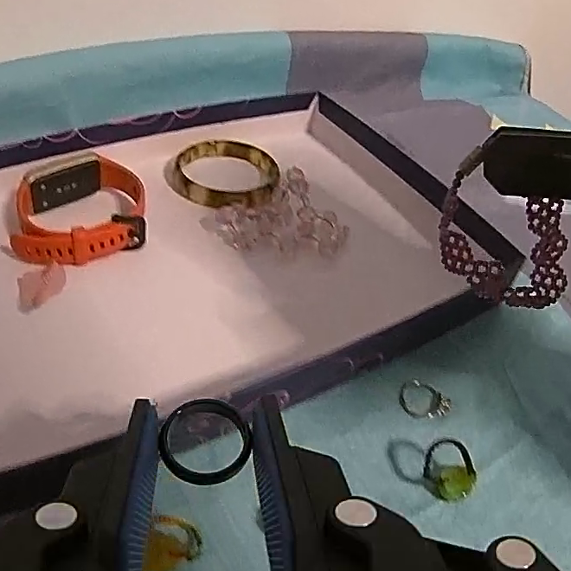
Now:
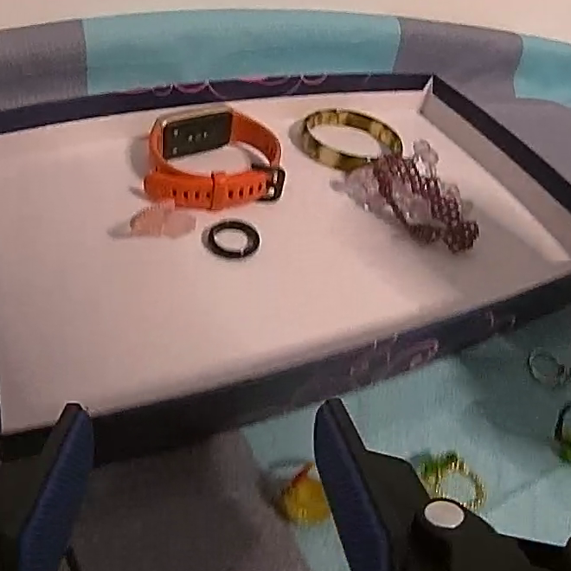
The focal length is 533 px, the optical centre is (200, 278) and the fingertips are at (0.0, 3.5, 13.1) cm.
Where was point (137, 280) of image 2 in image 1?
[2, 342]
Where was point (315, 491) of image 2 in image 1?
[159, 547]
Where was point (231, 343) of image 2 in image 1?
[88, 402]
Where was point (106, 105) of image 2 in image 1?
out of view
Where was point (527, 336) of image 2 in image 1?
[402, 369]
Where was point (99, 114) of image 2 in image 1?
out of view
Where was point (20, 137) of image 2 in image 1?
out of view
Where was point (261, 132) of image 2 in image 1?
[128, 177]
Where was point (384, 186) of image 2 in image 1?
[256, 220]
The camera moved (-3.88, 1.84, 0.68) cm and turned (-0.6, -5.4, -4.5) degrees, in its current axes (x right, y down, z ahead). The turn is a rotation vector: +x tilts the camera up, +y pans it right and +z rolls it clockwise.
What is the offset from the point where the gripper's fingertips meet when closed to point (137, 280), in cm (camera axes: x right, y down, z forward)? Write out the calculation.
In image 1: (2, 342)
Lens distortion: too large to triangulate
Estimated depth ~ 21.0 cm
Right of the camera = (x - centre x) * depth / focal length = (137 - 200) * 21.0 / 533 = -2.5 cm
Down from the camera = (y - centre y) * depth / focal length = (280 - 278) * 21.0 / 533 = 0.1 cm
From the fingertips = (right, down, depth) - fingertips = (-2.5, 0.1, 21.0) - (0.0, 3.5, 13.1) = (-2.5, -3.4, 7.9) cm
Between the fingers? no
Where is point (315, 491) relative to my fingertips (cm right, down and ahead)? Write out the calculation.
In image 1: (159, 547)
Lens distortion: too large to triangulate
Estimated depth ~ 14.6 cm
Right of the camera ~ 3.4 cm
Down from the camera ~ 6.3 cm
From the fingertips = (right, down, depth) - fingertips = (3.4, 6.3, 14.6) - (0.0, 3.5, 13.1) = (3.4, 2.8, 1.5) cm
Between the fingers? no
